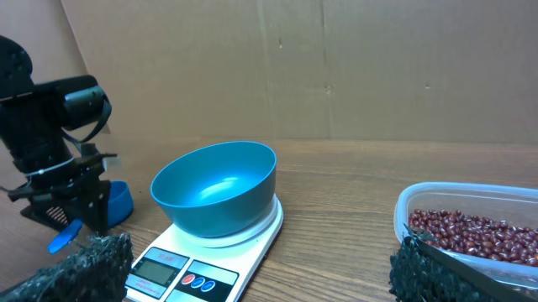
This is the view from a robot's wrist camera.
<question>Operator question: is the bright blue bowl at (x=213, y=188) on the right of the gripper? Answer yes or no.</question>
<answer>no</answer>
<question>Camera view: the white scale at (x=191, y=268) left or right of the gripper?</question>
<answer>left</answer>
<question>In the camera on the hand, the white scale is how much up or down from the gripper center line (inches)? Number only. Positive means down.</question>
<answer>7.4</answer>
